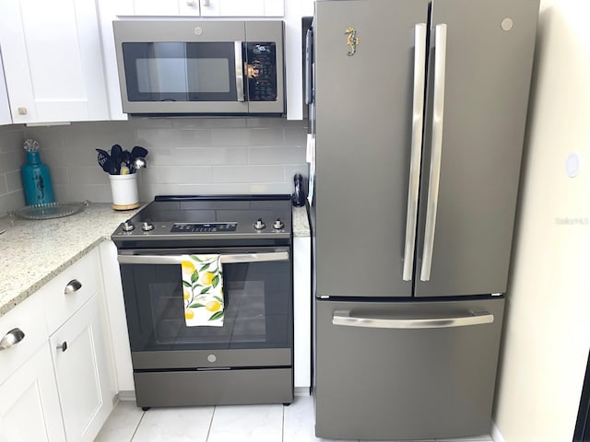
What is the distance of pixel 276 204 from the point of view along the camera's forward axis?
2.22m

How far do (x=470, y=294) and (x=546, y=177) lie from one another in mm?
501

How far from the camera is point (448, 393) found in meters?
1.75

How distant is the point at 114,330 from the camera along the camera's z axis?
1.90 m

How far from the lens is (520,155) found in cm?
149

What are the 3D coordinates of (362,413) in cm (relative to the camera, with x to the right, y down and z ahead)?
(28, 80, 177)

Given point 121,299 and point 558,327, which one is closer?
point 558,327

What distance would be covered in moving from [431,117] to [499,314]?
0.82 meters

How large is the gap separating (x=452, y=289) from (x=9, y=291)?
148 centimetres

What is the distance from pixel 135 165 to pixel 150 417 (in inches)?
48.0

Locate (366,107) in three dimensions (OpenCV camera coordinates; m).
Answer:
(0.24, -0.38, 1.44)

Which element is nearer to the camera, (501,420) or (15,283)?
(15,283)

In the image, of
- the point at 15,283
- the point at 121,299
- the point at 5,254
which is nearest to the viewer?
the point at 15,283

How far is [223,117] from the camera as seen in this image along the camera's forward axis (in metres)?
2.18

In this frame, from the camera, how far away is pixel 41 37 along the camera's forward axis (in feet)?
5.74

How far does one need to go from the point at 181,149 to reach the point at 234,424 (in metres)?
1.39

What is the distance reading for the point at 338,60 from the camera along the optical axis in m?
1.41

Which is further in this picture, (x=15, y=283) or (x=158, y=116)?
(x=158, y=116)

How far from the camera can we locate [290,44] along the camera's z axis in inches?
73.8

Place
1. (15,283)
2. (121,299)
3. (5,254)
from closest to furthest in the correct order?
1. (15,283)
2. (5,254)
3. (121,299)

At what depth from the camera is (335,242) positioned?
5.16ft

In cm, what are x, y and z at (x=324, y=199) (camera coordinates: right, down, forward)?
(11, -8, 153)

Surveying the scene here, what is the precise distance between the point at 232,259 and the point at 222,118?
0.86m
